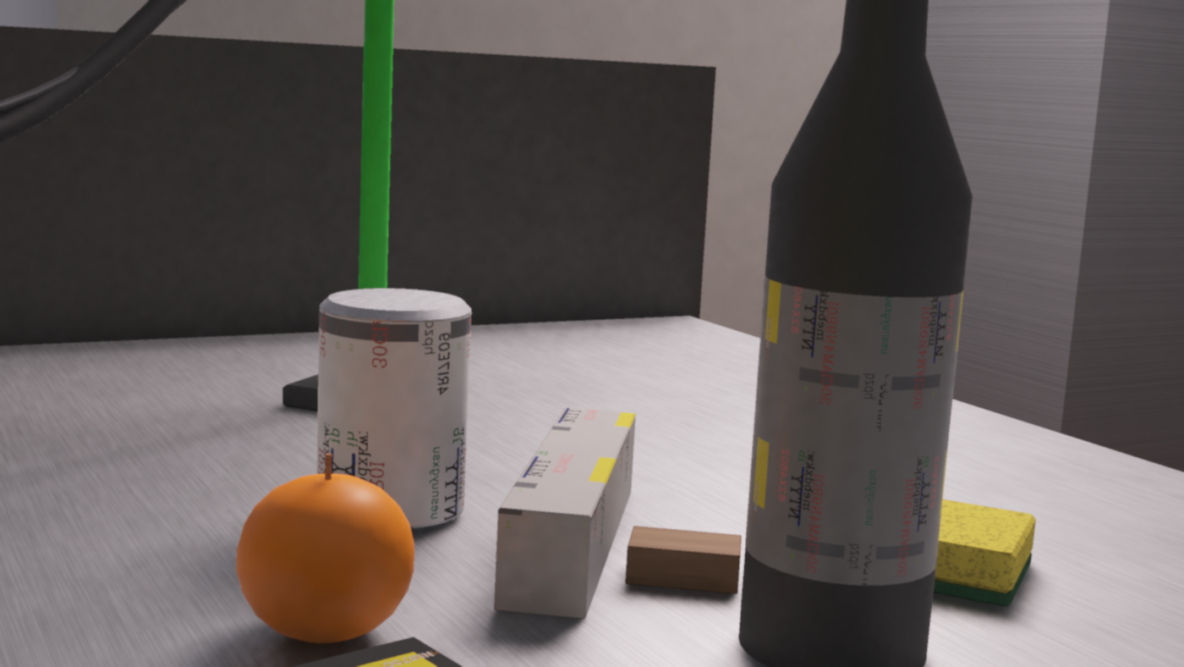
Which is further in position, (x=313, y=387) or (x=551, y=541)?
(x=313, y=387)

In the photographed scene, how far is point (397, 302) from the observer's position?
27.23 inches

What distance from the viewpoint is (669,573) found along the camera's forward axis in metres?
0.635

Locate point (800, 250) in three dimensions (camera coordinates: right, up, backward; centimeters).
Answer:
(7.7, 3.1, -52.7)

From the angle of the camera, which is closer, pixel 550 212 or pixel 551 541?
pixel 551 541

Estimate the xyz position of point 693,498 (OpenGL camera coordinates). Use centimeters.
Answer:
(5.5, -9.0, -77.4)

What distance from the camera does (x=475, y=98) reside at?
1.221 meters

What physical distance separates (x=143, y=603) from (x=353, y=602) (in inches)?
4.38

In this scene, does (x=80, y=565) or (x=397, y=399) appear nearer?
(x=80, y=565)

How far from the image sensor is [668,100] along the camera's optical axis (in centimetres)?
131.4

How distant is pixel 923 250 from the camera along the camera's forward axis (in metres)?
0.516

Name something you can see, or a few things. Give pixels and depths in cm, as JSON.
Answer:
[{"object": "box", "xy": [564, 515], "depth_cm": 58.7}, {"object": "can", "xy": [397, 397], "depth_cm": 67.3}]

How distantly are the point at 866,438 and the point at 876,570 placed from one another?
51 millimetres

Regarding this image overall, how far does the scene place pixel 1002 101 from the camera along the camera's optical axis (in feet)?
7.632

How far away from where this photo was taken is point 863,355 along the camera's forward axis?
0.521 m

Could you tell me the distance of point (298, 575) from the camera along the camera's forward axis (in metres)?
0.526

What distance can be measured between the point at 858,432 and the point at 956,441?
0.430 m

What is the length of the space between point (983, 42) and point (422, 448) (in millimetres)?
1905
